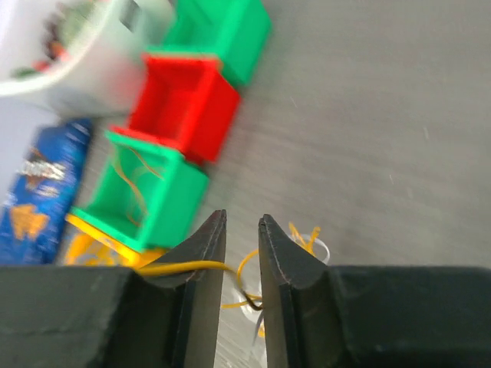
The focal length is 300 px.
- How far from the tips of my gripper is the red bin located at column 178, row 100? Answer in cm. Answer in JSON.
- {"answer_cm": 37.6}
